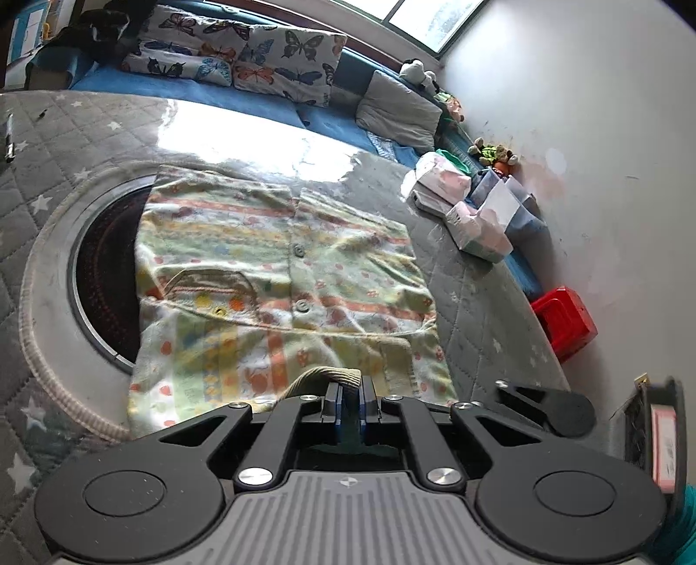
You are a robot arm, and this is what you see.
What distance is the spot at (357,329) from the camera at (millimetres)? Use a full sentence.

The spot at (357,329) appears at a camera distance of 303 mm.

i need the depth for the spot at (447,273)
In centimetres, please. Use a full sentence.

From where the picture was taken, the spot at (447,273) is about 47.8 cm away.

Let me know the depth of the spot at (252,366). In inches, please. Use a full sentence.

The camera is separated from the spot at (252,366) by 8.5 in.

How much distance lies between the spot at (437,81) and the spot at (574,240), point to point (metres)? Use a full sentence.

The spot at (437,81) and the spot at (574,240) sit about 1.957 m from each other.

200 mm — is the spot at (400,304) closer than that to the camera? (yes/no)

no

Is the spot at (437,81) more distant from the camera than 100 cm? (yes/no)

yes

